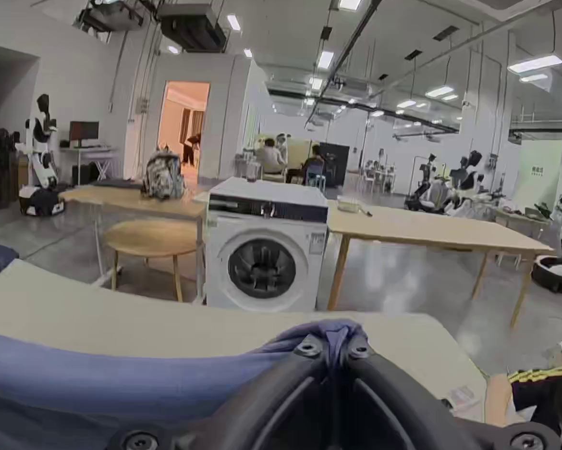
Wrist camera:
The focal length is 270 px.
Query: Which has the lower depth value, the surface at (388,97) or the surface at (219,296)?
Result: The surface at (219,296).
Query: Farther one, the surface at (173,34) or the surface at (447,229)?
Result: The surface at (173,34).
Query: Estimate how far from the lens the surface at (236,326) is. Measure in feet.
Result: 2.6 feet.
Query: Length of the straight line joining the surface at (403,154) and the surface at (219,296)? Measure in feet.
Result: 20.3 feet.
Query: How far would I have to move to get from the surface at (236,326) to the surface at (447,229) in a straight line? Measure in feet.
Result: 5.0 feet.
